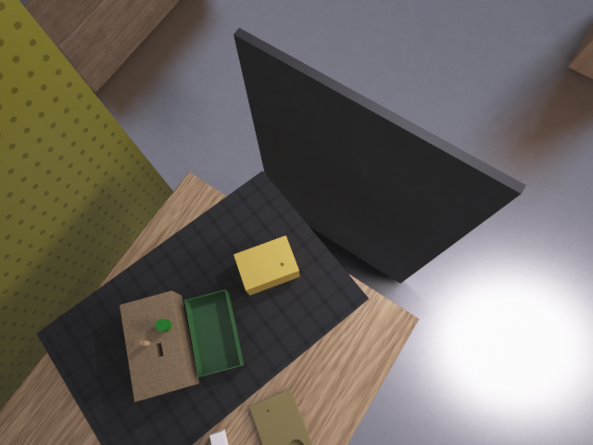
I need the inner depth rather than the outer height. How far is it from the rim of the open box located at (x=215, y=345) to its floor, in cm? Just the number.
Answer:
4
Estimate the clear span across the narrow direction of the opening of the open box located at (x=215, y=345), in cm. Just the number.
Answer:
8
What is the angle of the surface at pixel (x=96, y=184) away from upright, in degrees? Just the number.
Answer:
0
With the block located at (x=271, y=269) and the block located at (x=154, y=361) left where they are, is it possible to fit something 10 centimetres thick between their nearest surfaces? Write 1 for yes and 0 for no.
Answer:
1
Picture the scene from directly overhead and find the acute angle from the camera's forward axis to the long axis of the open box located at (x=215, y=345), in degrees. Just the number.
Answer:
11
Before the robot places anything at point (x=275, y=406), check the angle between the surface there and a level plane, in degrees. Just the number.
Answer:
0
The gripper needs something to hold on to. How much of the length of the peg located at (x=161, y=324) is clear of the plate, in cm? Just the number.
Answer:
3
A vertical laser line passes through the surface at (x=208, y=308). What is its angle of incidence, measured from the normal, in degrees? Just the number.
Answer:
0
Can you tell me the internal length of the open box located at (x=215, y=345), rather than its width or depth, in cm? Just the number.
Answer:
15
